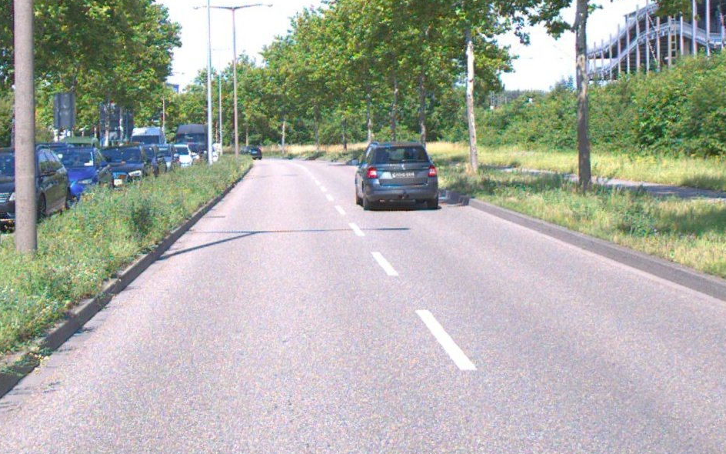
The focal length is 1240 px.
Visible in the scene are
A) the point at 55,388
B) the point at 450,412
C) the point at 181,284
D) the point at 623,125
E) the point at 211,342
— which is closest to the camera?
the point at 450,412

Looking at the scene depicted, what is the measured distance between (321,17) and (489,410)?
64.7 m

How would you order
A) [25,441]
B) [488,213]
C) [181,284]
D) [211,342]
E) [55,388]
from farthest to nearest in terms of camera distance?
[488,213], [181,284], [211,342], [55,388], [25,441]

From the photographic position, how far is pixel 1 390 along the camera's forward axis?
7504 millimetres

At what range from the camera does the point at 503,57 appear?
55.9m

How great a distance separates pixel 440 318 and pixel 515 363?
6.70 feet

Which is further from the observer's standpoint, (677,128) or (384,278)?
(677,128)

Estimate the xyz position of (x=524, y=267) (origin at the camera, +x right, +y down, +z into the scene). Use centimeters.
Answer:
(188, 44, 1463)

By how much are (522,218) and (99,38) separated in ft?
113

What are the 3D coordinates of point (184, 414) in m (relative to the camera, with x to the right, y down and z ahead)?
(-1.00, 0.99, 6.98)

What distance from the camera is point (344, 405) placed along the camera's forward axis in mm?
7221

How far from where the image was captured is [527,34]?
140ft

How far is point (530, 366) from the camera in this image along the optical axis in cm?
854

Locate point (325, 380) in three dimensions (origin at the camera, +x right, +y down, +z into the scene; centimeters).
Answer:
(-24, 93, 800)

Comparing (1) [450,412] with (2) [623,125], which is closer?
(1) [450,412]

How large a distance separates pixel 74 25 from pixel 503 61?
63.0 feet

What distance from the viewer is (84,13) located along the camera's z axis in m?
51.6

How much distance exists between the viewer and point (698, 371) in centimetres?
827

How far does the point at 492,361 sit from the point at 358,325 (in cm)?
184

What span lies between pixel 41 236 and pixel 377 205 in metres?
12.7

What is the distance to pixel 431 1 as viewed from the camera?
139ft

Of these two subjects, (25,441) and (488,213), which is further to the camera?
(488,213)

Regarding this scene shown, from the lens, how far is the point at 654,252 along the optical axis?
14.8 m
